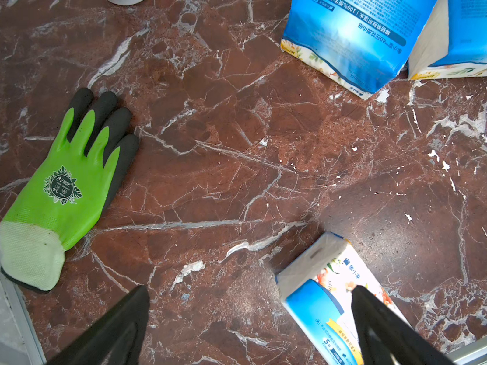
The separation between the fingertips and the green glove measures 284 millimeters.
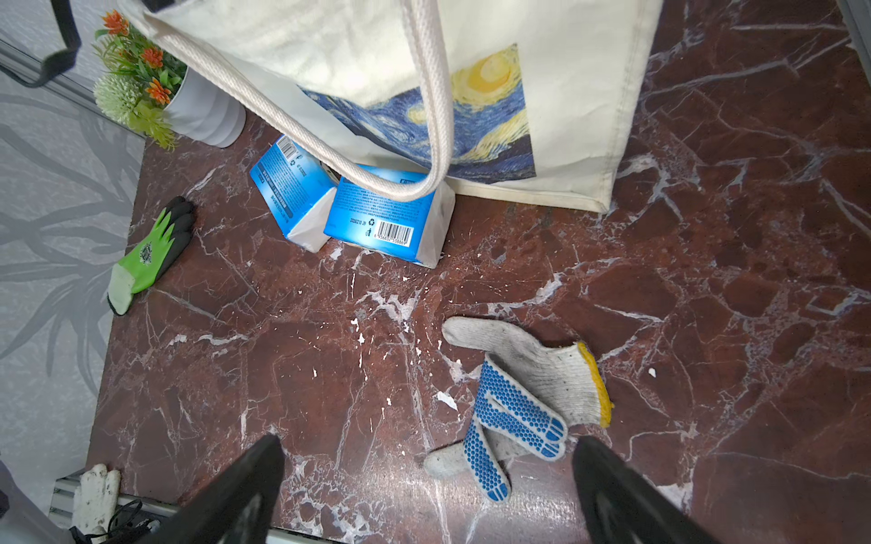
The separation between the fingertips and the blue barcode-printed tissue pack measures 267 millimeters.
